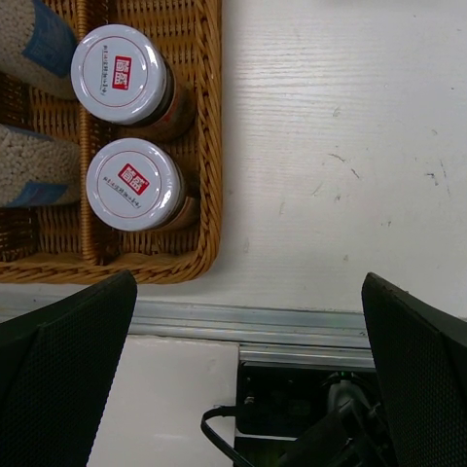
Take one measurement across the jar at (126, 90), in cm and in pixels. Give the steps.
True size ≈ 5.7 cm
Edge pixels: (97, 117), (163, 59)
Apparent size = √((163 - 97)² + (117 - 59)²) = 88 px
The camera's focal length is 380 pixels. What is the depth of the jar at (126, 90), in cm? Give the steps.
Distance = focal length · true size / apparent size = 380 · 5.7 / 88 = 24.6 cm
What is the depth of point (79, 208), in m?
0.352
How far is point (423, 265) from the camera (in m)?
0.347
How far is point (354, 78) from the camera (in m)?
0.334
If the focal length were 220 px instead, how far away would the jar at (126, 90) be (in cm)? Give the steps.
Distance = focal length · true size / apparent size = 220 · 5.7 / 88 = 14.2 cm
